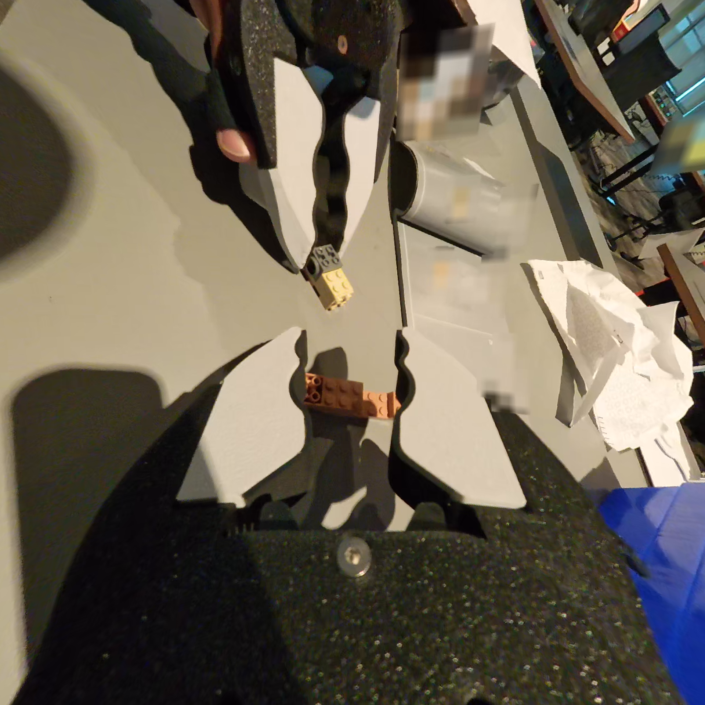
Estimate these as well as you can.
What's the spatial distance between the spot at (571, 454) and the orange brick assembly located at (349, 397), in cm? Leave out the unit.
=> 25
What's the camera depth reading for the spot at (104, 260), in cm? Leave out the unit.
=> 14
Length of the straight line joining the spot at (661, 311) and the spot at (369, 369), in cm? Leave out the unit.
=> 36
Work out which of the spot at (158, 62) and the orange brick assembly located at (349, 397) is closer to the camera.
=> orange brick assembly located at (349, 397)
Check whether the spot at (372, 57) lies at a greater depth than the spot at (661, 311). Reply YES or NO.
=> NO.
